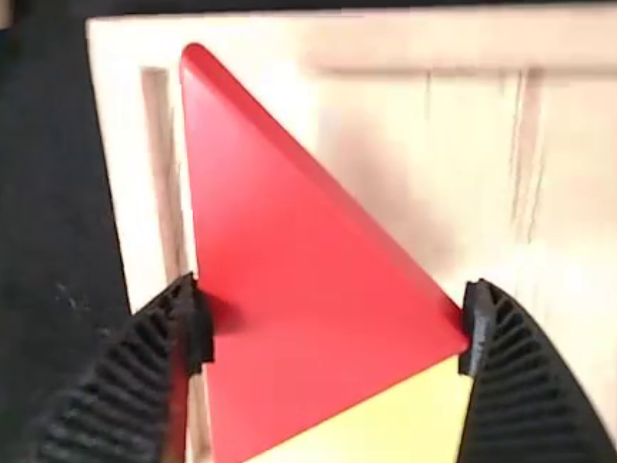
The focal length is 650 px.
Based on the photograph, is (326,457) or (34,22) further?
(326,457)

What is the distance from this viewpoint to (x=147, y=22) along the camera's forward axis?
0.137 metres

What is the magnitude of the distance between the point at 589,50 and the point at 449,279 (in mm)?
58

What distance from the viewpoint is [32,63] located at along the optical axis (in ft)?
0.491

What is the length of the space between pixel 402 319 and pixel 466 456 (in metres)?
0.040

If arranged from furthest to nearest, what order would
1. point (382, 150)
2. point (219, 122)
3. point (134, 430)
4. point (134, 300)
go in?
point (134, 300)
point (382, 150)
point (219, 122)
point (134, 430)

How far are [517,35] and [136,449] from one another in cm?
10.2

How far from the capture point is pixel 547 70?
0.131 metres

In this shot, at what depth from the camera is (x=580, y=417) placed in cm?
9.4

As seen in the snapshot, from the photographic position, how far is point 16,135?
157mm

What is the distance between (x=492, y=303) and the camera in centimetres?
12.3

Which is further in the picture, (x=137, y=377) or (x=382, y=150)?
(x=382, y=150)

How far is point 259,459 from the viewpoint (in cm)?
18.0

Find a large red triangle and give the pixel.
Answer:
(289, 295)

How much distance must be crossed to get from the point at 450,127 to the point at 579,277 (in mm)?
45

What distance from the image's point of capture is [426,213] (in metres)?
0.147

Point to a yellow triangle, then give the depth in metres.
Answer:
(412, 437), 0.169 metres

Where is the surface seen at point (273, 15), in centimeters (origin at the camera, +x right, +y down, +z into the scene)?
(-0.7, -4.6, 13.6)

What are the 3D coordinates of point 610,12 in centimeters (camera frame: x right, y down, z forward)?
(5.8, -4.2, 12.3)
